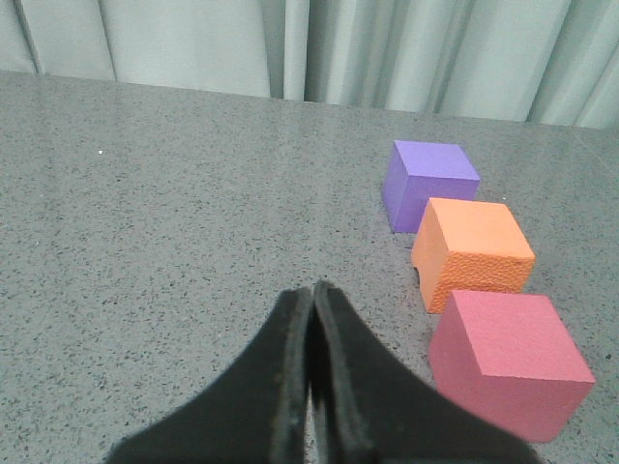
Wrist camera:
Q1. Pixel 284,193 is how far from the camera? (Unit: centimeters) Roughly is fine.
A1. 45 cm

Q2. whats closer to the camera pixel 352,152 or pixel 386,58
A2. pixel 352,152

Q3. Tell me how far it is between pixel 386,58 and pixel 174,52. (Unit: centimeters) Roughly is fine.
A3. 28 cm

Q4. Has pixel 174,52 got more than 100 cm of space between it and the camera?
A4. no

